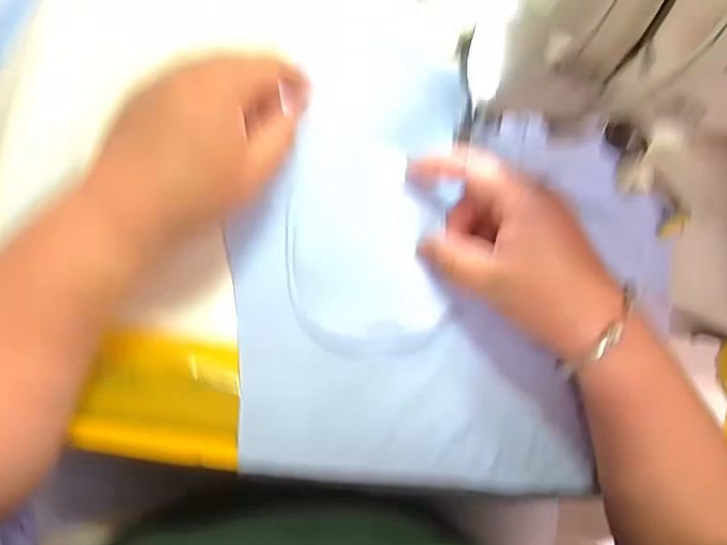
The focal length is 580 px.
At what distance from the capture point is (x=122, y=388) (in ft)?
0.946

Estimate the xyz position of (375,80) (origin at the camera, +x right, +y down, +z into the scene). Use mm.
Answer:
(14, -125, 368)

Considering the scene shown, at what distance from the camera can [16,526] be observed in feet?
1.534

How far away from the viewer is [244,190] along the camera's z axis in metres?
0.262

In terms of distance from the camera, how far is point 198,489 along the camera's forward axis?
1.240ft

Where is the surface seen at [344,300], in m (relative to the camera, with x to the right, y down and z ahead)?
(-0.011, 0.015, 0.319)

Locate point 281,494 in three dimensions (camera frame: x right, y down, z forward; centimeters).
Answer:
(-5.3, 15.6, 38.5)

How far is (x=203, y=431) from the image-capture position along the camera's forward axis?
28.5 centimetres

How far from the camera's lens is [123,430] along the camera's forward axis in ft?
0.920

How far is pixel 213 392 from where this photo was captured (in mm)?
291

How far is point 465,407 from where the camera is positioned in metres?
0.323

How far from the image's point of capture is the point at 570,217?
286mm
